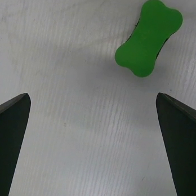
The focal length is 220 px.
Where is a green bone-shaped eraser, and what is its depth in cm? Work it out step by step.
Location: (148, 36)
Endpoints: (130, 70), (166, 6)
Apparent span = sqrt((166 - 130)^2 + (70 - 6)^2) = 73 px
True span: about 6.9 cm
Distance = focal length * true span / apparent span = 220 * 6.9 / 73 = 20.8 cm
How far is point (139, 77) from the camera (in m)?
0.235
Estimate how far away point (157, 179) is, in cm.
24.4
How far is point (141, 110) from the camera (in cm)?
23.9
